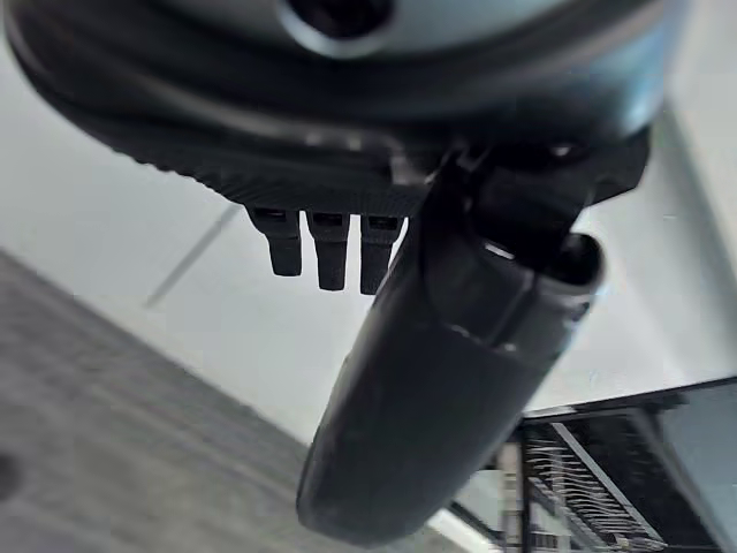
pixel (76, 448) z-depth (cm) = 52.7
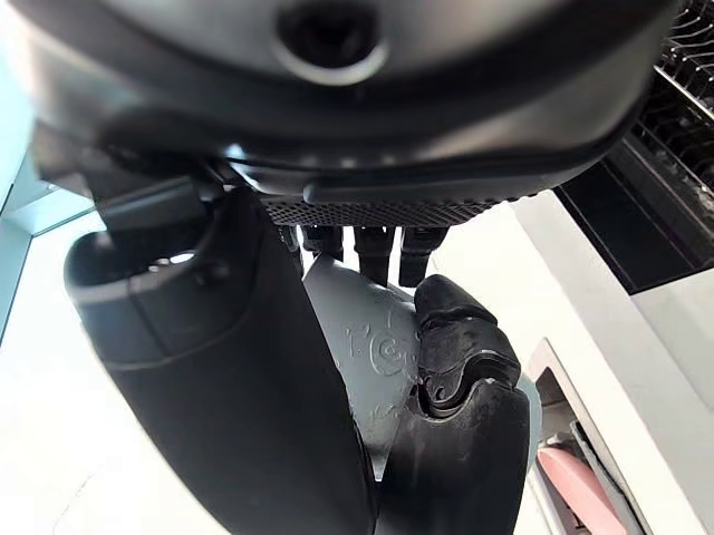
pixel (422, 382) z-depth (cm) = 8.2
